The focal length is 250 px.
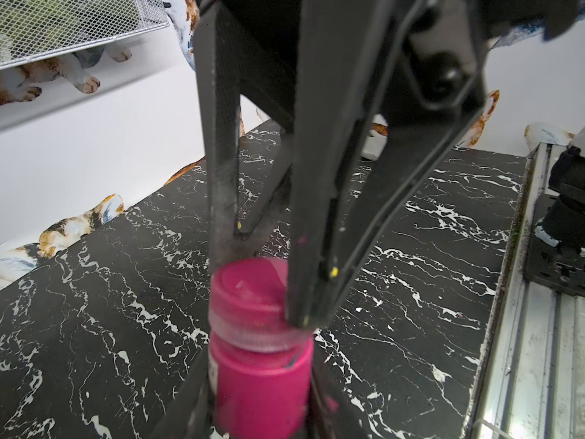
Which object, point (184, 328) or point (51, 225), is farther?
point (51, 225)

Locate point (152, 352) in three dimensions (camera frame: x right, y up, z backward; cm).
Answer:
(-20.0, -17.6, -34.1)

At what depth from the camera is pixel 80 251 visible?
490mm

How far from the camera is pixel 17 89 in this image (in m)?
0.406

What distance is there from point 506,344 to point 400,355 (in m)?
0.124

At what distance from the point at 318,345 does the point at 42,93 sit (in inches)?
25.91

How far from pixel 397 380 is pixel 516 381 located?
122 mm

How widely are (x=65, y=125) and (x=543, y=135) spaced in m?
1.039

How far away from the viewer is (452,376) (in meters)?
0.317

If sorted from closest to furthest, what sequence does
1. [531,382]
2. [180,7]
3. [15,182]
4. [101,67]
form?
[531,382] → [15,182] → [101,67] → [180,7]

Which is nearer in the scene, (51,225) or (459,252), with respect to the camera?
(459,252)

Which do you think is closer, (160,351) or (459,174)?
(160,351)

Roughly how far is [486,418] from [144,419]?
372mm

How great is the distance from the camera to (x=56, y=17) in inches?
13.55

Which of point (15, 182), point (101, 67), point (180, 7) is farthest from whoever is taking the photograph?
point (180, 7)

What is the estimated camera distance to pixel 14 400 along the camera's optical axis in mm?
300

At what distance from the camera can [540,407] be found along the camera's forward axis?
0.980 feet

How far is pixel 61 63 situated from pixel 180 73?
0.265 metres

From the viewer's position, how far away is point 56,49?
353 mm

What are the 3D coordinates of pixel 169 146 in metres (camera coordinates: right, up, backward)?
(-0.354, 0.194, -0.679)

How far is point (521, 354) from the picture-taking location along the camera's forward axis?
334mm

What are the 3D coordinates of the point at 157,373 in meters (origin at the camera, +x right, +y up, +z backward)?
(-0.181, -0.192, -0.322)

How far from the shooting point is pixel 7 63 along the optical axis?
0.309m
